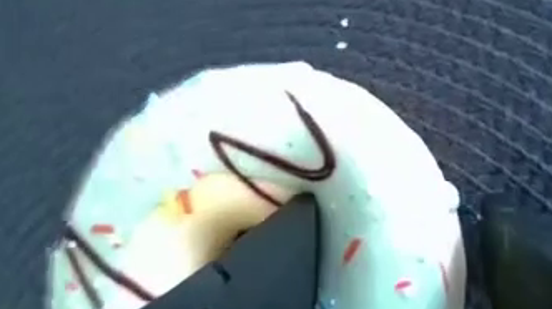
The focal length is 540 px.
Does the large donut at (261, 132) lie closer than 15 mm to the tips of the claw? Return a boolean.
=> False
